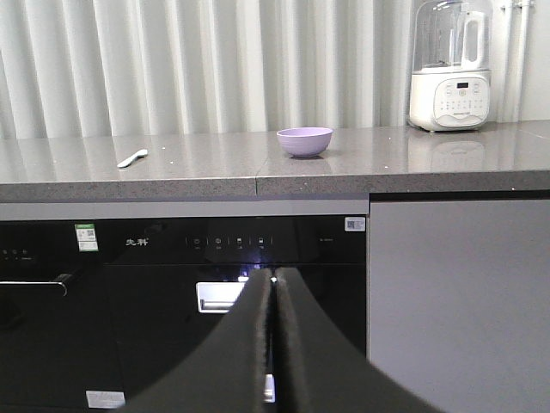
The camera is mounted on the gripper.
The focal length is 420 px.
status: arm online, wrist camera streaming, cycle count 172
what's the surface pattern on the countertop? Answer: fine speckles, like granite
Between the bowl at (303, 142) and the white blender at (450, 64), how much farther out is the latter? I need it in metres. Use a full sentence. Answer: From the camera, the white blender at (450, 64) is more distant than the bowl at (303, 142) by 0.27 metres.
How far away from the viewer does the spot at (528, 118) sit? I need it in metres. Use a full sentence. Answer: The camera depth at the spot at (528, 118) is 1.36 metres.
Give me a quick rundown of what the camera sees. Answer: A kitchen counter with a light purple bowl, a white spoon-like utensil and a white blender on top, black and grey fronts below, and a pale curtain-like backdrop behind.
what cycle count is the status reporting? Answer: 172 cycles
